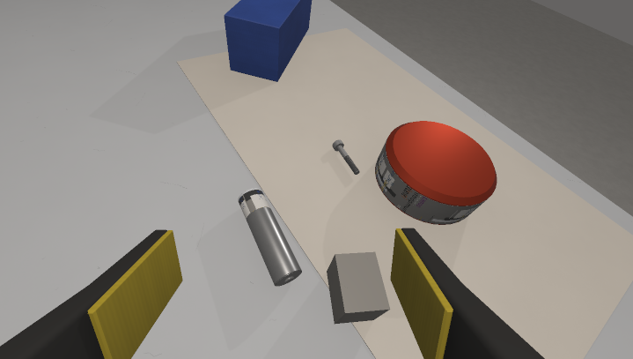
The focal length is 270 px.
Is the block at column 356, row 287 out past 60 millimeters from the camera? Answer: Yes
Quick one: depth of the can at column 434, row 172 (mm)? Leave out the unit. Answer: 196
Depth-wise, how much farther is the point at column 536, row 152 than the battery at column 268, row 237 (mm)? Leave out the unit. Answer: 120
